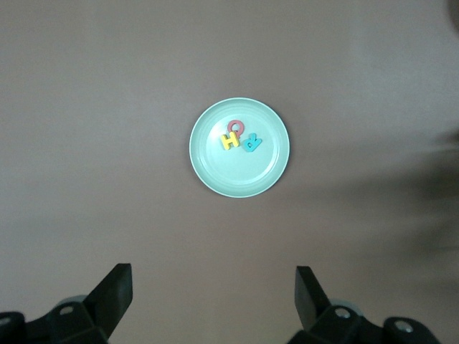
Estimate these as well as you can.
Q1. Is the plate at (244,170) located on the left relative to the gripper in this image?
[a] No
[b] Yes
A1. [a] No

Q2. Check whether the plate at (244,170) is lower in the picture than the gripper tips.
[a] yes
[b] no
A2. [b] no

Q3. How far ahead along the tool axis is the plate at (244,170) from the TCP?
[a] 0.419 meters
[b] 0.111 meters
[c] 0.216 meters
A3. [a] 0.419 meters

